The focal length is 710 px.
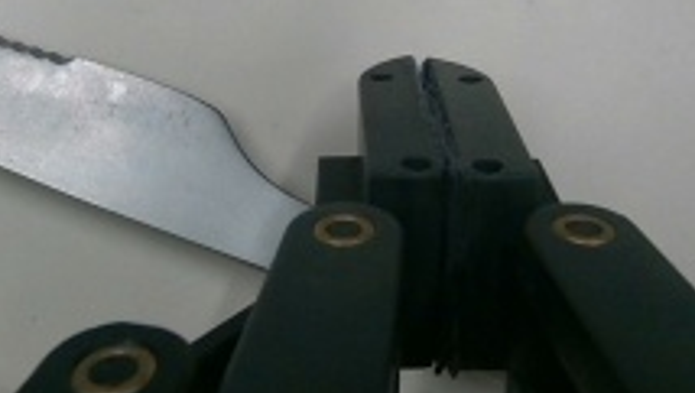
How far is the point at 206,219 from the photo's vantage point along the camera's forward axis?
108mm

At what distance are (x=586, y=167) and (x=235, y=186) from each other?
0.06 m

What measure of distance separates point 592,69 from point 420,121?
4.2cm

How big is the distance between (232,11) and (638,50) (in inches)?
2.69

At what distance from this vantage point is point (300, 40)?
115 millimetres

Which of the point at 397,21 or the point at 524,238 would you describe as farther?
the point at 397,21

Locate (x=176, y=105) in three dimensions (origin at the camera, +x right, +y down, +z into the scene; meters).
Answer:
(-0.027, -0.015, 0.112)

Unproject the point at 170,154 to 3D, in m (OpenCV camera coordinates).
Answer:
(-0.027, -0.007, 0.110)

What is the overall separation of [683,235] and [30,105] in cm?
10.5

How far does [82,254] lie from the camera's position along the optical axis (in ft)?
0.35

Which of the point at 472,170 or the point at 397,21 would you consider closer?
the point at 472,170

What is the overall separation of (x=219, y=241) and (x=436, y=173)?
0.04m

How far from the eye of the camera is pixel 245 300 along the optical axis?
0.11 metres

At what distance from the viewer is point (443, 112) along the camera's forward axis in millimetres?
93

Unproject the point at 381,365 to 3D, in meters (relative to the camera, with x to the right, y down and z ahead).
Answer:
(0.003, 0.013, 0.056)

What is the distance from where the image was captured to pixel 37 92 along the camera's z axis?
112 mm

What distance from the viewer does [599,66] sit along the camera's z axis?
11.5 cm

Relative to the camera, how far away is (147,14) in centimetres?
11.5

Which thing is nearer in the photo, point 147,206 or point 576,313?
point 576,313

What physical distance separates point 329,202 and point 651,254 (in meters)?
0.03

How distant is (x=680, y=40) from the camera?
117 millimetres
